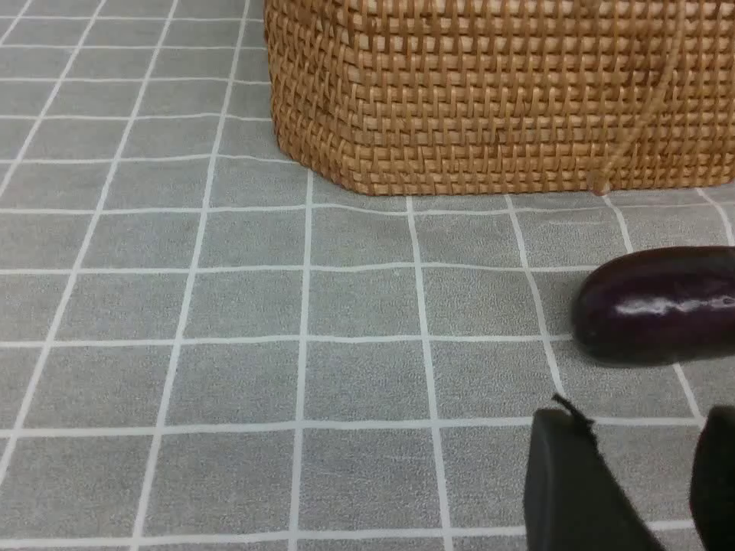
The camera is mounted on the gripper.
Q1. I'd like to know which is nearer the camera: the spot at column 299, row 477 or the spot at column 447, row 24.
A1. the spot at column 299, row 477

Q2. I'd like to know which is nearer the camera: the spot at column 274, row 215 or the spot at column 298, row 420.
A2. the spot at column 298, row 420

Q3. I'd like to know which is nearer the camera: the spot at column 15, row 386 or the spot at column 99, row 237.
A3. the spot at column 15, row 386

